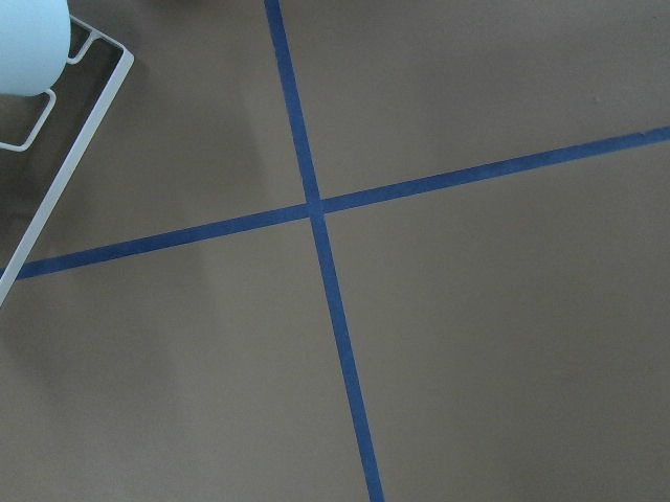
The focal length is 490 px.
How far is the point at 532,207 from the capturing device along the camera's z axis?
0.340 m

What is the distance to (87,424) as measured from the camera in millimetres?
339

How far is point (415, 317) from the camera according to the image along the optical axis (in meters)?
0.341

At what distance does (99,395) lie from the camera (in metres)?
0.338

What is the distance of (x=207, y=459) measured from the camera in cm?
34.1

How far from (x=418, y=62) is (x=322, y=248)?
0.472 ft

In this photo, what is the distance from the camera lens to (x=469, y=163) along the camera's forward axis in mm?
338

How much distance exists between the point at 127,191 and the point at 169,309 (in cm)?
8.5

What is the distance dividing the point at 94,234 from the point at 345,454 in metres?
0.232

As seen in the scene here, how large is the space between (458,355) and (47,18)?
0.309m

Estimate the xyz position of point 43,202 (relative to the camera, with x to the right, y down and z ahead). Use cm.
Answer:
(-19.7, -3.5, 32.8)

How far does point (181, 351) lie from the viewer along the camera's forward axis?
1.110ft

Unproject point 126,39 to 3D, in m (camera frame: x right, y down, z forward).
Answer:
(-0.142, -0.146, 0.330)

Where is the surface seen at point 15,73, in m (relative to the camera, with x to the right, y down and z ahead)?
(-0.152, -0.086, 0.230)

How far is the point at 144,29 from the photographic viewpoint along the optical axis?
0.330 m

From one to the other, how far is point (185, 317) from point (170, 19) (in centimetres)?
20.4

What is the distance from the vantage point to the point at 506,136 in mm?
337

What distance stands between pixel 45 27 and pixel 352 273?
0.221m
